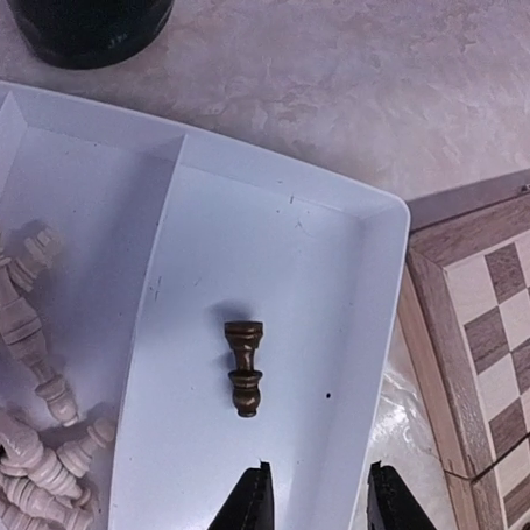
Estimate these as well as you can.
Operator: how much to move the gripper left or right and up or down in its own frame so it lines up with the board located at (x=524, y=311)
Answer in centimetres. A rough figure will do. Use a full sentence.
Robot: Move the gripper 13 cm to the right and 3 cm down.
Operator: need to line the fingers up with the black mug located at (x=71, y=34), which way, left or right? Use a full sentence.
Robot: Measured against the claw, the black mug located at (x=71, y=34) lies left.
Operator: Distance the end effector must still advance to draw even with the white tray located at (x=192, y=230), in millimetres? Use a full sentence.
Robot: Along where the gripper points, the separation between its tips and the white tray located at (x=192, y=230) is 109 mm.
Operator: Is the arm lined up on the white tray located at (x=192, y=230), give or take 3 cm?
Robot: No
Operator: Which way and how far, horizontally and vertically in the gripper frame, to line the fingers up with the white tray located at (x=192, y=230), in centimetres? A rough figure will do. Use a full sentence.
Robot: The gripper should go 6 cm to the left and 3 cm up.
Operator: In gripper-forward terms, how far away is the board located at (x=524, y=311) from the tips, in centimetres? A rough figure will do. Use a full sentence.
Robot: Only counting the approach direction, the board located at (x=524, y=311) is forward of the fingertip plane by 14 cm.
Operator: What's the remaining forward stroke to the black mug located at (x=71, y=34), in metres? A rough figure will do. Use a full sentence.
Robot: The remaining forward travel before the fingers are even with the black mug located at (x=71, y=34) is 0.10 m.
